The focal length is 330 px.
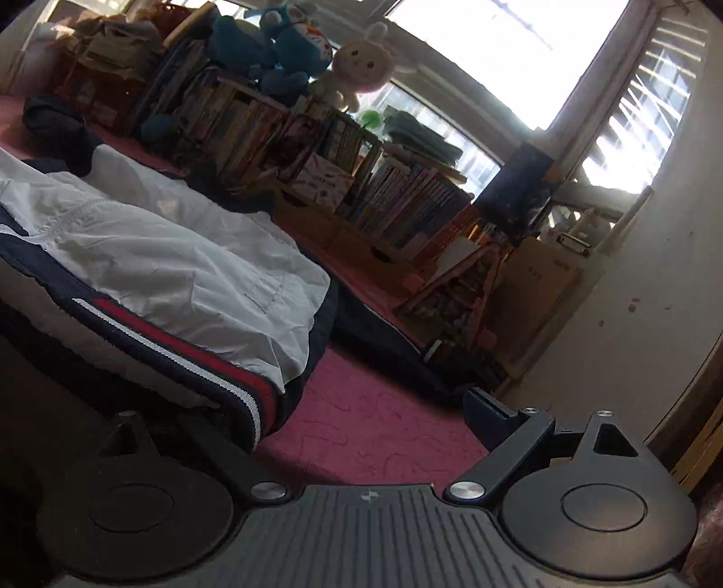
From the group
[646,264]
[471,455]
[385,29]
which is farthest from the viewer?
[385,29]

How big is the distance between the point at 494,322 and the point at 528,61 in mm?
805

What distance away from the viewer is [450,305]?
0.632m

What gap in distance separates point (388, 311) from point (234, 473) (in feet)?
1.955

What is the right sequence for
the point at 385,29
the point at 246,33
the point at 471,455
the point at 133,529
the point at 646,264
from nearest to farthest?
the point at 133,529, the point at 471,455, the point at 646,264, the point at 246,33, the point at 385,29

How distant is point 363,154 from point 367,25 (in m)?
0.401

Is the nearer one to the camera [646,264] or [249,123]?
[646,264]

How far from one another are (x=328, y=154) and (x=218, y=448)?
30.63 inches

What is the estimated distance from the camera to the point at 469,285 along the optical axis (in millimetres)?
618

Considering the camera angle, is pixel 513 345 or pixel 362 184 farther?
pixel 362 184

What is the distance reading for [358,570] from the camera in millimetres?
39

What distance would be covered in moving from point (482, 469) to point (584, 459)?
0.025 meters

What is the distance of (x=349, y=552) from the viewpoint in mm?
43

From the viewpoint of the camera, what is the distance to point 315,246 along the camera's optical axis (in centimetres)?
72.2

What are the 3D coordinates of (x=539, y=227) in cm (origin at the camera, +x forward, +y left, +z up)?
(84.2, -46.7, 23.6)

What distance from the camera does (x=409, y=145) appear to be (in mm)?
745

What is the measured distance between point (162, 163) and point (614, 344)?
91.9 cm

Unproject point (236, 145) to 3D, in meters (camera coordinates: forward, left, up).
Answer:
(0.674, 0.306, 0.382)

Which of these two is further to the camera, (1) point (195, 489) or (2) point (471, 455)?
(2) point (471, 455)

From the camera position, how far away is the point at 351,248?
74.5cm

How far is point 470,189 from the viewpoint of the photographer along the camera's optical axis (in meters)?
0.822

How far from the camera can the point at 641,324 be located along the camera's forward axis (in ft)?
1.360

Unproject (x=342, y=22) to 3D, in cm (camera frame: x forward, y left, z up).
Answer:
(66.8, 7.3, 78.0)
